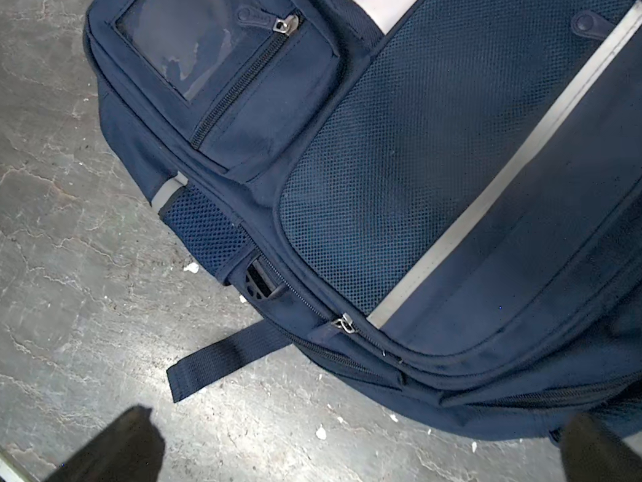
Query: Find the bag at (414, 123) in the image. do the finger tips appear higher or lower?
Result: In the image, the finger tips appear lower than the bag at (414, 123).
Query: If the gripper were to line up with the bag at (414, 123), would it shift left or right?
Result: Right, that's it.
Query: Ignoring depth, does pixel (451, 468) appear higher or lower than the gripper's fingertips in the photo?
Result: In the photo, pixel (451, 468) appears lower than the gripper's fingertips.
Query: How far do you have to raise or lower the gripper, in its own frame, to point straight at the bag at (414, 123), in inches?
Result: You need 0.6 inches up.
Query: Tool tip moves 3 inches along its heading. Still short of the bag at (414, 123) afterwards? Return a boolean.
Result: true
